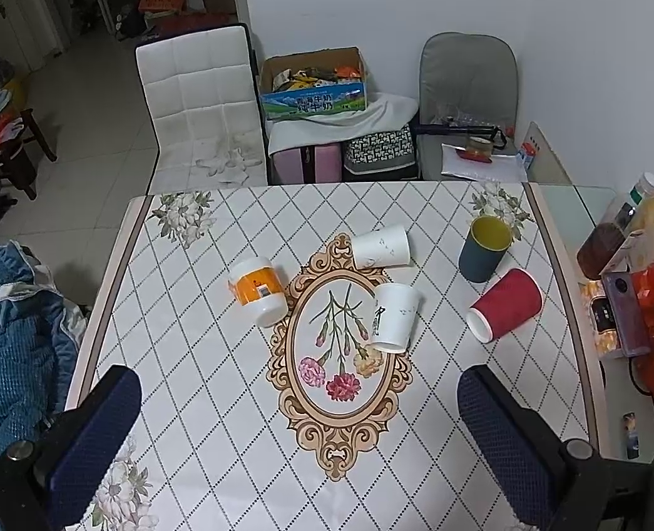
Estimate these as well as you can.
### I need to know: is the white chair @ x=199, y=106 over 590 millimeters from the camera?
a. Yes b. No
a.

### Between the patterned tablecloth @ x=233, y=424 and the spot at x=25, y=182, which is further from where the shot was taken?
a. the patterned tablecloth @ x=233, y=424 b. the spot at x=25, y=182
b.

### Distance between the orange-and-white cup @ x=258, y=290 and the white chair @ x=199, y=106 please
a. 256 millimeters b. 977 millimeters c. 131 millimeters d. 500 millimeters
b.

### Depth-wise, which is further back, the spot at x=96, y=24 or the red cup @ x=505, y=305?
a. the spot at x=96, y=24 b. the red cup @ x=505, y=305
a.

### Who's closer to the camera, the grey chair @ x=469, y=94 or the dark green cup @ x=484, y=247?
a. the dark green cup b. the grey chair
a.

### Between the spot at x=109, y=392 and the orange-and-white cup @ x=258, y=290, which is at greater depth?
a. the spot at x=109, y=392 b. the orange-and-white cup @ x=258, y=290
b.

### Find the depth of the spot at x=194, y=197.
a. 1258 millimeters b. 785 millimeters
b.

